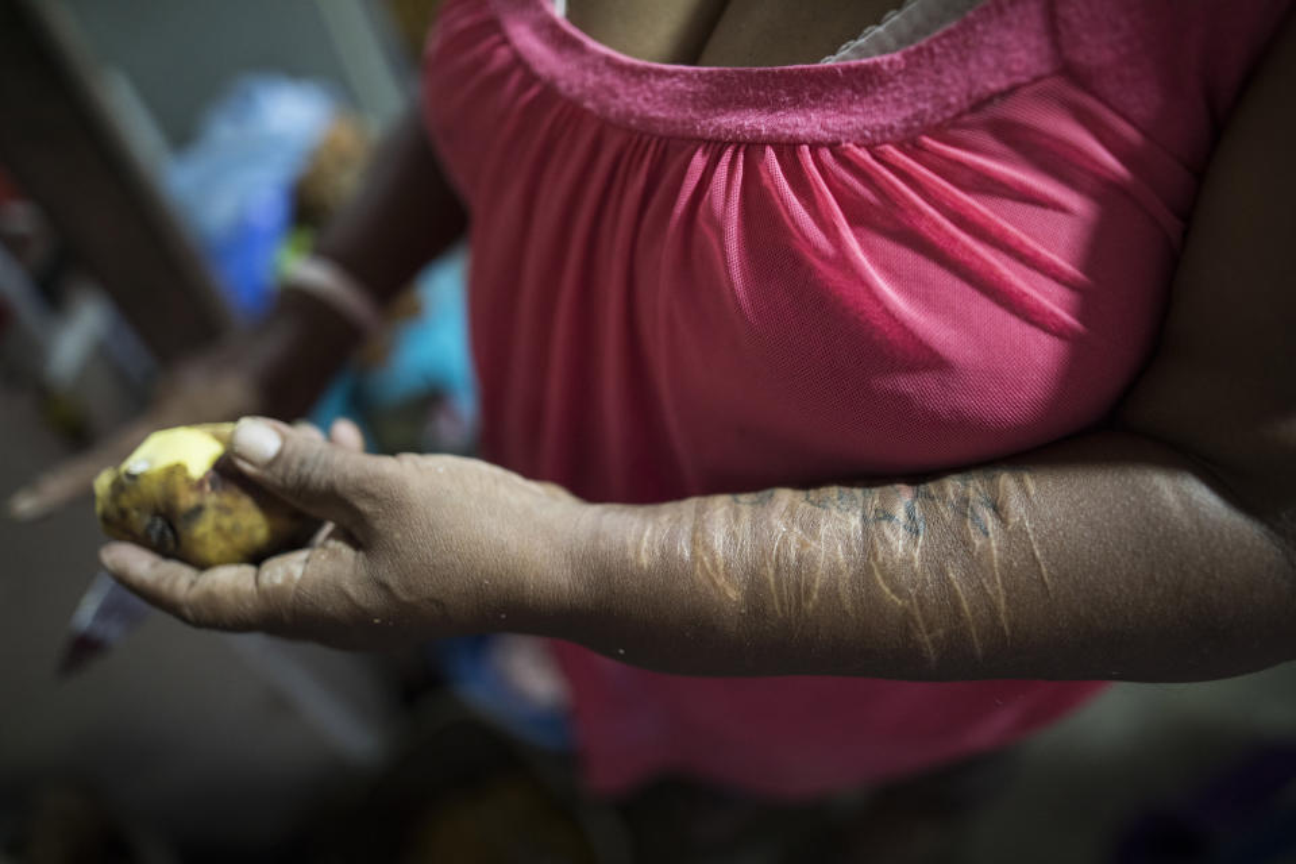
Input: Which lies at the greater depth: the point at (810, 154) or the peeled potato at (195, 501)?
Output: The more distant is the peeled potato at (195, 501).
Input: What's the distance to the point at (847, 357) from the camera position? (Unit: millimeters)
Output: 302mm from the camera.
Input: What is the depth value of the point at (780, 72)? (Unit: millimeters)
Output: Looks like 290mm.
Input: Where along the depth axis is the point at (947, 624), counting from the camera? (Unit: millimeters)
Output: I'd say 300mm.
